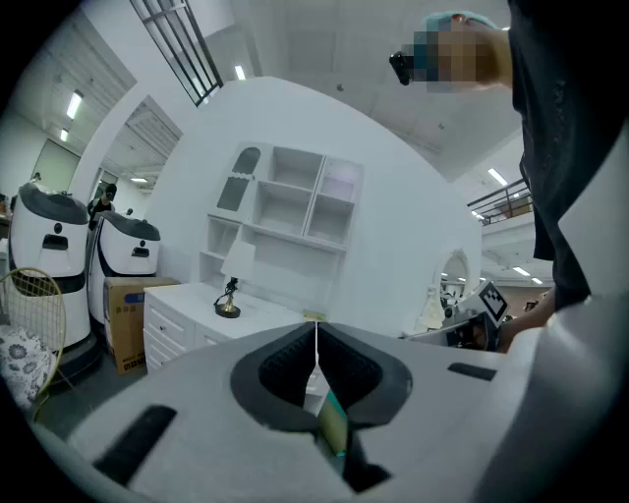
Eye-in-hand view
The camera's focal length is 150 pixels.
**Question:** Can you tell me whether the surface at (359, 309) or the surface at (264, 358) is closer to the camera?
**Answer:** surface at (264, 358)

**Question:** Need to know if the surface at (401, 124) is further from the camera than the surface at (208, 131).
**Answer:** yes

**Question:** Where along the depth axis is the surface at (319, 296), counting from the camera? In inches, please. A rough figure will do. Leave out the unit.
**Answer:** 44

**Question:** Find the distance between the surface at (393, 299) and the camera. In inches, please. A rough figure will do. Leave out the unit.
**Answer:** 45

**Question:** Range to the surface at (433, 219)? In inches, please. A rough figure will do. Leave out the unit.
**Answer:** 48

